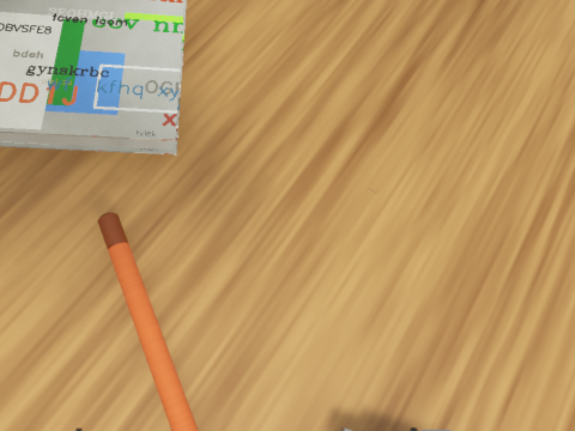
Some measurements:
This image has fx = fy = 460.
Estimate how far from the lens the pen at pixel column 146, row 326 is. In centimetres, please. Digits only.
16.7
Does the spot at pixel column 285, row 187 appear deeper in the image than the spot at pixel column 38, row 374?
yes
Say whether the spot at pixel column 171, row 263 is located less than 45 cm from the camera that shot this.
yes
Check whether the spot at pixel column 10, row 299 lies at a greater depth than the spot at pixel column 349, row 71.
no
